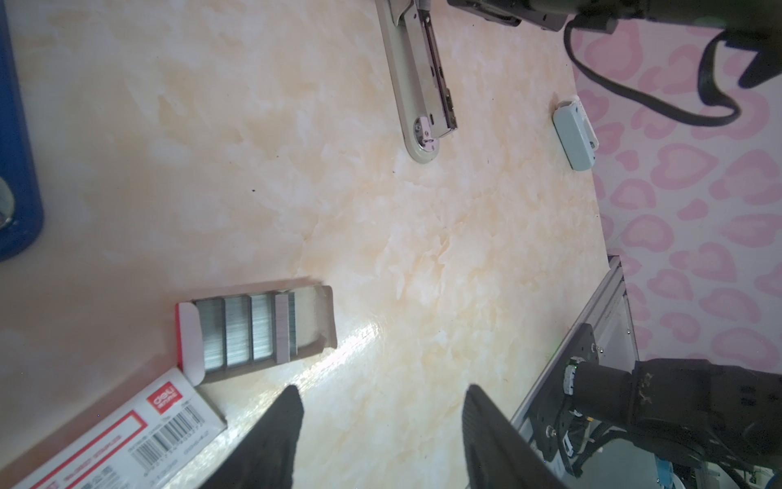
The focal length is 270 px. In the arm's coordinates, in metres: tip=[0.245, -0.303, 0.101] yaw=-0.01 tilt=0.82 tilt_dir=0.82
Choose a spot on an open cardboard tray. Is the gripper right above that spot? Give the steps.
Open cardboard tray: at (312, 312)
Spot straight below the gripper: (293, 349)
Gap right in the picture ≈ 0.014 m
Gap up in the picture ≈ 0.018 m
Picture right, in the arm's axes = (cos(yaw), sin(yaw)) = (cos(-0.01), sin(-0.01)) = (1.000, -0.010)
Picture up, in the arm's axes = (-sin(yaw), cos(yaw)) = (0.010, 1.000)
Move = gap right * picture right + gap up * picture up = 0.014 * (1.000, -0.010) + 0.018 * (0.010, 1.000) = (0.014, 0.018) m
Target = tip + move = (0.245, -0.303) + (0.014, 0.018) = (0.259, -0.285) m
Distance to move = sqrt(0.014^2 + 0.018^2) = 0.023 m
Lined up (within 0.02 m)? 0.023 >= 0.02, so no
